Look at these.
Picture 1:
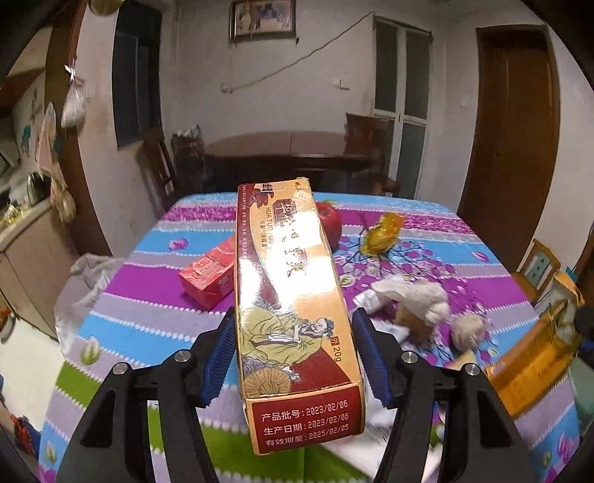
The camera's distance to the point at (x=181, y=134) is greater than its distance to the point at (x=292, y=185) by 142.3 cm.
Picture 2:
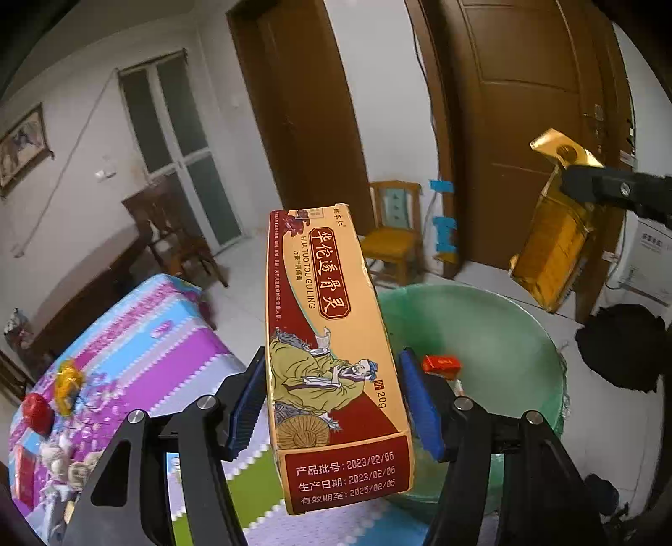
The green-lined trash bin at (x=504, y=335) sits 24.7 cm from the camera.
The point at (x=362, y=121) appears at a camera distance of 107.6 cm.
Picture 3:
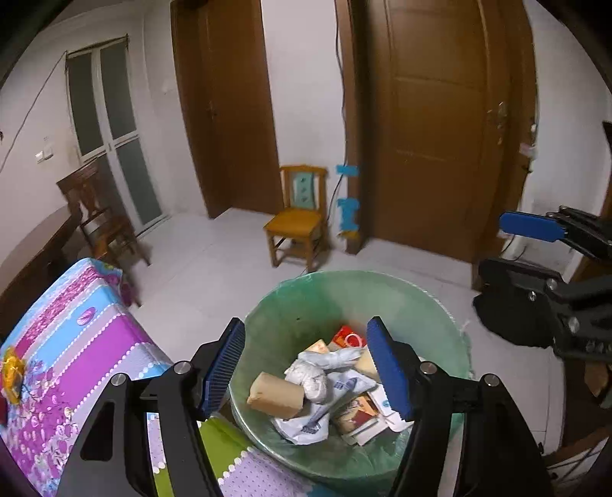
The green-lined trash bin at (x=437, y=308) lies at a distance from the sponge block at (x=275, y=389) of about 18.7 cm.
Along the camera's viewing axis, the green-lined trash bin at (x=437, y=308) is 22.8 cm out.
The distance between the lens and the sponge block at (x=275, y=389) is 18.6 cm.
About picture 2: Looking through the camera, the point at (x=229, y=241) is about 231.6 cm away.
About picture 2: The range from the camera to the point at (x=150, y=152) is 148.4 cm.
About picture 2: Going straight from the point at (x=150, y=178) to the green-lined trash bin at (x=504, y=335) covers 231.8 cm.
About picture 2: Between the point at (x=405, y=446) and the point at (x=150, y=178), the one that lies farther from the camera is the point at (x=150, y=178).
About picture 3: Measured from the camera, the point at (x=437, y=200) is 112.4 cm away.
